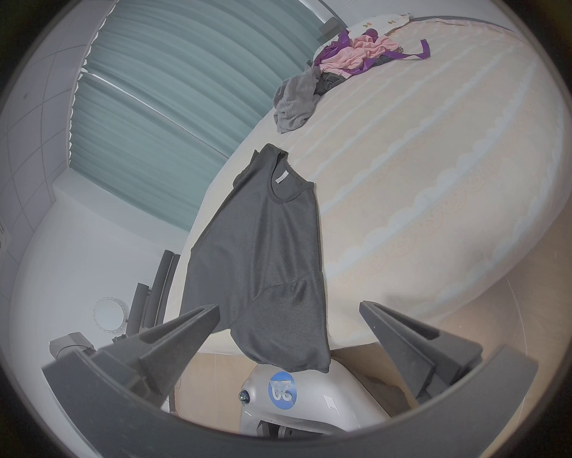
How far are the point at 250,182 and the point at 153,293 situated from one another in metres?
2.266

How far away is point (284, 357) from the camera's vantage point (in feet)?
0.490

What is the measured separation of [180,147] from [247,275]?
6.386 feet

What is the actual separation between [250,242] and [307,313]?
0.174 meters

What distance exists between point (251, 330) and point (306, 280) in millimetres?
113

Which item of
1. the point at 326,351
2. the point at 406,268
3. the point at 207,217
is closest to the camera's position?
the point at 406,268

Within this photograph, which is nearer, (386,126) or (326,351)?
(326,351)

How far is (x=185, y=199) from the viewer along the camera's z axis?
199.5cm

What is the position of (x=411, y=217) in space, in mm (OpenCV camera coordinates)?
(108, -10, 110)

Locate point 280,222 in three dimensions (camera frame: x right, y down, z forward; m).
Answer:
(-0.007, -0.010, 0.238)

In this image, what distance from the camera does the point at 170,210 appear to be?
2.083 meters

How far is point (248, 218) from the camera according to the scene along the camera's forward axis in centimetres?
33.3

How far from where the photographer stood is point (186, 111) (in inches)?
46.27

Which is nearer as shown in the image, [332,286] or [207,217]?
[332,286]

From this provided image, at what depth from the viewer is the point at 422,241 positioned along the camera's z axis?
3.87 inches

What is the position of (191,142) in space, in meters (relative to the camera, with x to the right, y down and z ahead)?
(-1.055, -0.973, 1.433)

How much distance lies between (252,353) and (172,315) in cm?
68.1

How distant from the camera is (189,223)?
241.3cm

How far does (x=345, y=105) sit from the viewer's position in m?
0.262

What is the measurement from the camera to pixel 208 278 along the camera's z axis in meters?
0.372

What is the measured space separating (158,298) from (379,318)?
8.169 feet

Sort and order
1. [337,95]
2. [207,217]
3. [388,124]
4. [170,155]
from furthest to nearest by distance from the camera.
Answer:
[170,155] → [207,217] → [337,95] → [388,124]

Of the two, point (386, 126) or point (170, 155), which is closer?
point (386, 126)
